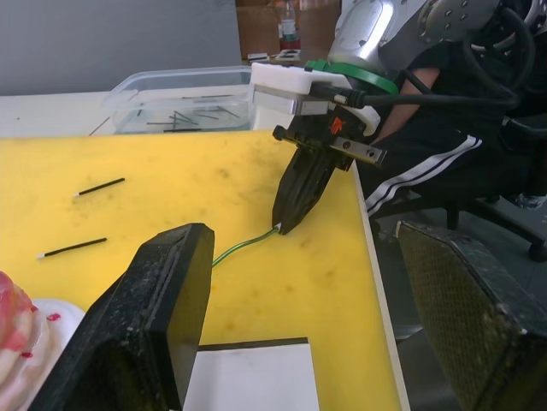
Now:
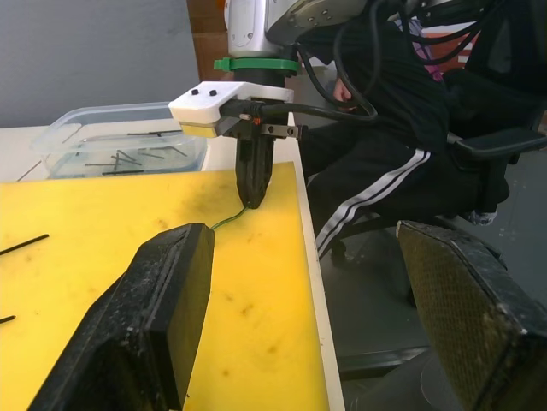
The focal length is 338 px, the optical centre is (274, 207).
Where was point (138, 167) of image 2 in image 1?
[195, 126]
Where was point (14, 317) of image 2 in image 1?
[106, 239]
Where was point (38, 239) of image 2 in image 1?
[116, 181]
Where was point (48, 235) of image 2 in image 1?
[124, 179]
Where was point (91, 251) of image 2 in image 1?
[162, 192]
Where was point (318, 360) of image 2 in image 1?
[371, 284]
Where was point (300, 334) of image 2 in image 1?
[354, 264]
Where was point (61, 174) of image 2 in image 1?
[126, 130]
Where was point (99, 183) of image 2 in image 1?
[162, 138]
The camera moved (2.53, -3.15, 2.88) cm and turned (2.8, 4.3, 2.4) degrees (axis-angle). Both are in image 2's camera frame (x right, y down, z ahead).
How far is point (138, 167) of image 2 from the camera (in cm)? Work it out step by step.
Match in image 1: (195, 126)
Lens distortion: small
With the camera's turn undone = (195, 126) rotated by (-2.8, -4.3, -2.4) degrees = (166, 146)
Disparity in x = 166 - 138 = 28 px
Pixels from centre = 166 - 274 = -108 px
Depth = (focal length · move right - pixels from centre · move ahead) / disparity = (338 · 2.53 - (-108) · 2.88) / 28 = (855.14 - (-311.04)) / 28 = 1166.18 / 28 = 41.6 cm
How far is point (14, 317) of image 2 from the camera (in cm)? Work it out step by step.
Match in image 1: (106, 239)
Lens distortion: small
With the camera's turn undone = (106, 239) rotated by (-2.8, -4.3, -2.4) degrees = (74, 265)
Disparity in x = 74 - 14 = 60 px
Pixels from centre = 74 - 274 = -200 px
Depth = (focal length · move right - pixels from centre · move ahead) / disparity = (338 · 2.53 - (-200) · 2.88) / 60 = (855.14 - (-576)) / 60 = 1431.14 / 60 = 23.9 cm
